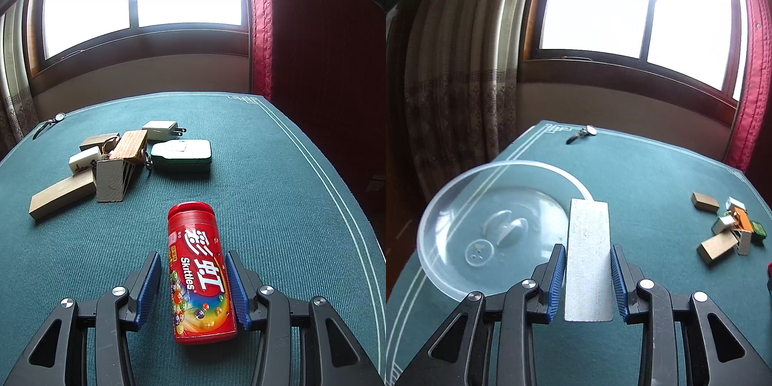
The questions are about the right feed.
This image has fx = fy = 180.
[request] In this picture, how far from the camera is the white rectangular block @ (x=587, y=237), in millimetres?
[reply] About 118 millimetres from the camera.
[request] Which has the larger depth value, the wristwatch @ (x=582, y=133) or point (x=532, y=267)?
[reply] The farther one is the wristwatch @ (x=582, y=133).
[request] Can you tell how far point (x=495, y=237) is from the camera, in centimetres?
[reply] Somewhere near 20.1 centimetres.
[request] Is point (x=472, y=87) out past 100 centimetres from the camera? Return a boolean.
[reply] false
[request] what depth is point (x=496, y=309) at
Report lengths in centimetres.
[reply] Point (x=496, y=309) sits about 6.1 centimetres away.
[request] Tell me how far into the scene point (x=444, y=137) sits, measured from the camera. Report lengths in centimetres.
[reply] 63.5 centimetres.
